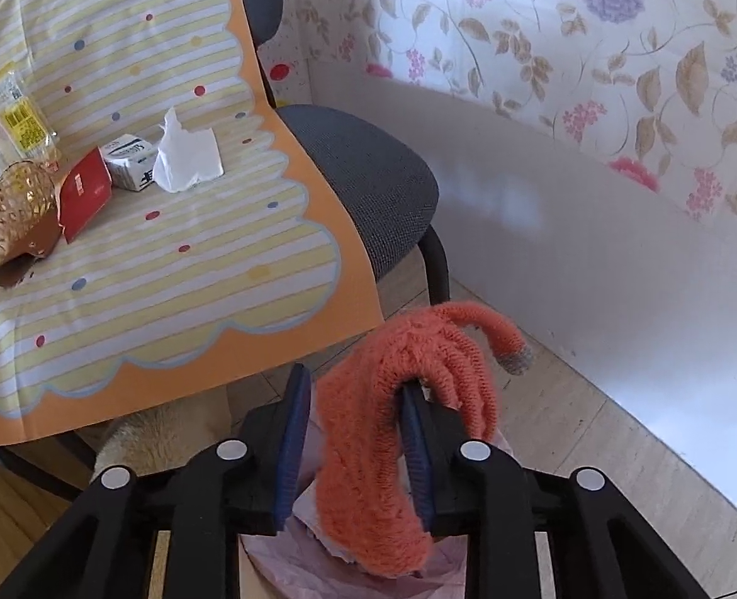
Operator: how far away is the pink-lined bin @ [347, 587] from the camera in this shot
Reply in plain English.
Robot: From the viewpoint of this photo, the pink-lined bin @ [347, 587] is 33.3 centimetres away.
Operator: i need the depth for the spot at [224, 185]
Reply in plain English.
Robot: From where the picture was taken, the spot at [224, 185] is about 33.3 centimetres away.
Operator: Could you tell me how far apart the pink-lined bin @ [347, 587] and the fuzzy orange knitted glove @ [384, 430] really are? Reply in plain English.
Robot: The distance separating the pink-lined bin @ [347, 587] and the fuzzy orange knitted glove @ [384, 430] is roughly 35.3 centimetres.
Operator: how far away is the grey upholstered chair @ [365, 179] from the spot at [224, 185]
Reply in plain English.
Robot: The vector from the spot at [224, 185] to the grey upholstered chair @ [365, 179] has a length of 13.5 centimetres.
